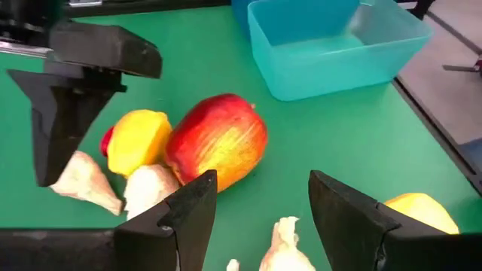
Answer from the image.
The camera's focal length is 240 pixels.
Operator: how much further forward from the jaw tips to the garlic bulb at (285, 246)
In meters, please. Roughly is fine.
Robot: 0.04
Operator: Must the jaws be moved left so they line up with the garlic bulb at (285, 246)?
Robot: No
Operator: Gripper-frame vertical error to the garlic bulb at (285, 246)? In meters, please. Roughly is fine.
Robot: 0.07 down
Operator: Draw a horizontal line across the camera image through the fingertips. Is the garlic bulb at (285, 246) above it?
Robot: No
